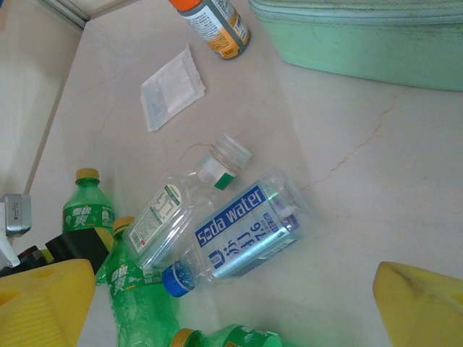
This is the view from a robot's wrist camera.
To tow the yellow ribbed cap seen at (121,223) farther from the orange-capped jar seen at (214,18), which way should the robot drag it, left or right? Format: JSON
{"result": "left"}
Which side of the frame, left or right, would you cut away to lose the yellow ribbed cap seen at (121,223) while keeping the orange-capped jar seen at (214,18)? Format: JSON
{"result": "left"}
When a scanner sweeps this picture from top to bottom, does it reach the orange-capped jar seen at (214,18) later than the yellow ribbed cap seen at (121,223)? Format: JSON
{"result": "no"}
